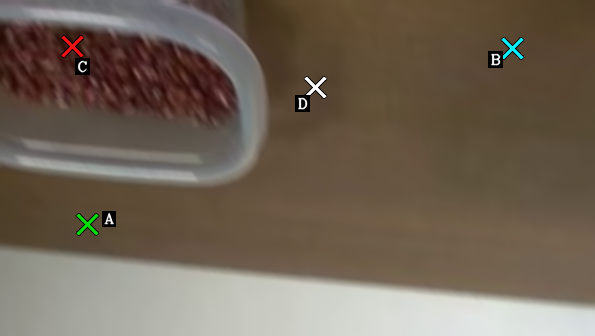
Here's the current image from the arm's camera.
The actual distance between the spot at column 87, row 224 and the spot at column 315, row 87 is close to 29.3 cm.
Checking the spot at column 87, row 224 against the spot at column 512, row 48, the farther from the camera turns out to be the spot at column 87, row 224.
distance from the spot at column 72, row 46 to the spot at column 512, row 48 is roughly 22.1 cm
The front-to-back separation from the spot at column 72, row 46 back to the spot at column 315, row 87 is 7.3 cm.
